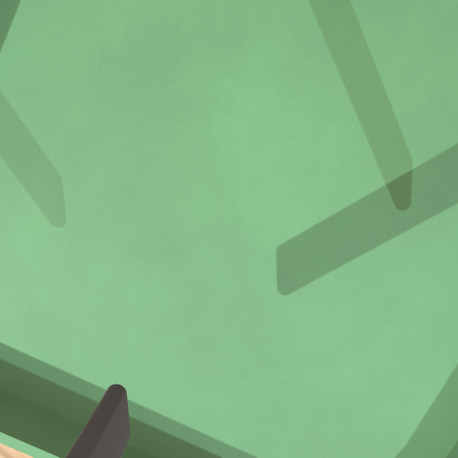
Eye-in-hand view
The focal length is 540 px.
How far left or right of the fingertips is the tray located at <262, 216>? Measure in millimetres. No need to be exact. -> Left: 17 millimetres.
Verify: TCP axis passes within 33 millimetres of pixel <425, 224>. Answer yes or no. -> No.
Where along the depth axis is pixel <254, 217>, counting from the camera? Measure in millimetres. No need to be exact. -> 183 millimetres.
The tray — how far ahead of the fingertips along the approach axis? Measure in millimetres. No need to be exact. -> 47 millimetres.
